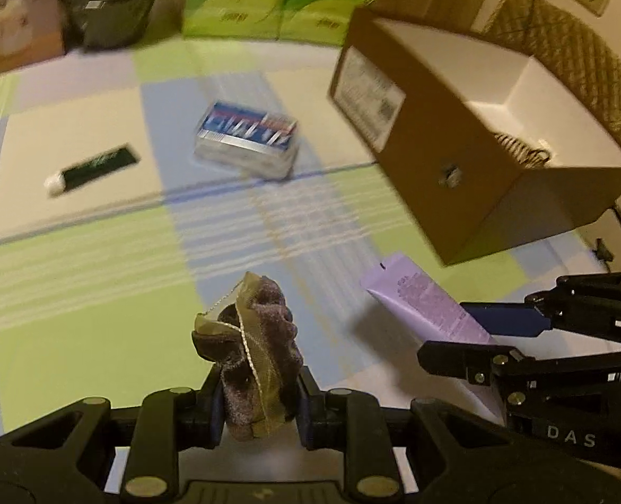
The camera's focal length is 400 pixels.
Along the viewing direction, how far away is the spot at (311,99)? 16.3 in
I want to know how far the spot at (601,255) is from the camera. 16.3 in
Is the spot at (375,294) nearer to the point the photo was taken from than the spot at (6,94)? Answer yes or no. yes
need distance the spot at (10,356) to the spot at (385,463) 9.1 in
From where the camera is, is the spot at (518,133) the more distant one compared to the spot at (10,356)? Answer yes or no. yes
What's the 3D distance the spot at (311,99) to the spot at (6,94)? 13.3 in
